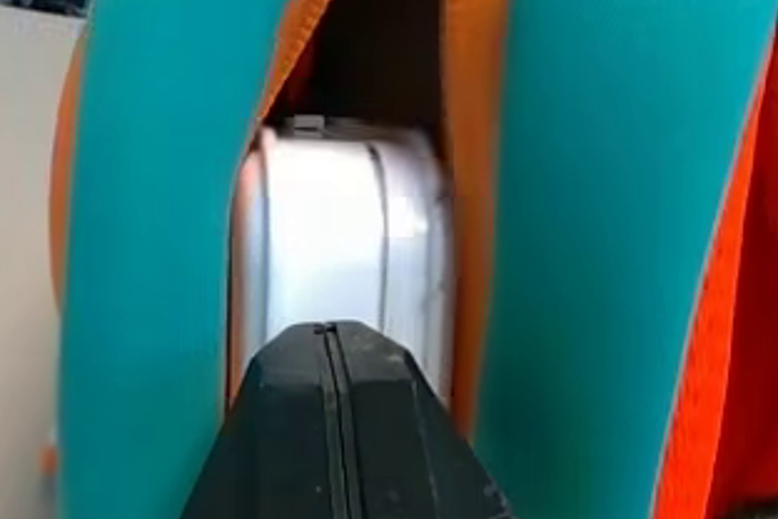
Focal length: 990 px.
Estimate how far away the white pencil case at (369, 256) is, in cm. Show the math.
Physical span ~ 2.5 cm
Opposite edges: (230, 253), (452, 258)
Span in pixels = sqrt((452 - 230)**2 + (258 - 253)**2) = 222 px
Depth = focal length * physical span / span in pixels = 990 * 2.5 / 222 = 11.1 cm
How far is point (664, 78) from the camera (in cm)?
9.6
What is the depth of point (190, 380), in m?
0.111
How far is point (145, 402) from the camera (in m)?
0.110
